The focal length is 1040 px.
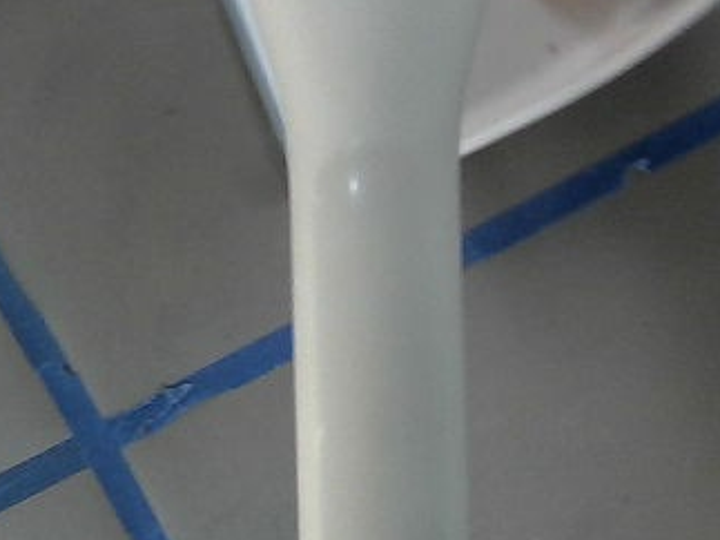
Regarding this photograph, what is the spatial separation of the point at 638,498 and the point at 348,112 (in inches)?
8.65

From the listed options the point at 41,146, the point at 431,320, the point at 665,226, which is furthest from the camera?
the point at 665,226

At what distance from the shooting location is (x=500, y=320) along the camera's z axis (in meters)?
0.31

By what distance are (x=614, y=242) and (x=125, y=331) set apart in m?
0.14

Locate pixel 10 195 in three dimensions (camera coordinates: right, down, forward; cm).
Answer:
(-9.9, -2.1, 29.0)

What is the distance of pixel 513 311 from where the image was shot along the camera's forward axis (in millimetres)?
309

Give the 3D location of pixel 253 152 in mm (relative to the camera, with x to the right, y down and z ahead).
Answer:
(-31, -33, 296)

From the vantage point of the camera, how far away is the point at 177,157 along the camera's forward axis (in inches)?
11.55

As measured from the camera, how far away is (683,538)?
32.2 cm

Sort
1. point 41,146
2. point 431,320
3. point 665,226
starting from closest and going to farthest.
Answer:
point 431,320, point 41,146, point 665,226

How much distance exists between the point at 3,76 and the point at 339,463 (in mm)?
193

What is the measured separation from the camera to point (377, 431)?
13.8 cm

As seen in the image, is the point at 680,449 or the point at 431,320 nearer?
the point at 431,320

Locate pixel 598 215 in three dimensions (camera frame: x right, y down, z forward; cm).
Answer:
(7.0, -1.6, 30.8)

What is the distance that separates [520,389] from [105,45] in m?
0.15

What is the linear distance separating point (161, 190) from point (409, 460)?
0.17 meters

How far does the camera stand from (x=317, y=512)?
141 millimetres

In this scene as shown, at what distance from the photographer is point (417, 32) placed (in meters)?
0.14

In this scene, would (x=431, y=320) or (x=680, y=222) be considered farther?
(x=680, y=222)

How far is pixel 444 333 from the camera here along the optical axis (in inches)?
5.54

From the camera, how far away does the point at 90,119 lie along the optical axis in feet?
0.95

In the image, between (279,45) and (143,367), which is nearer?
(279,45)

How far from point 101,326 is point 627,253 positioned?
0.15 metres
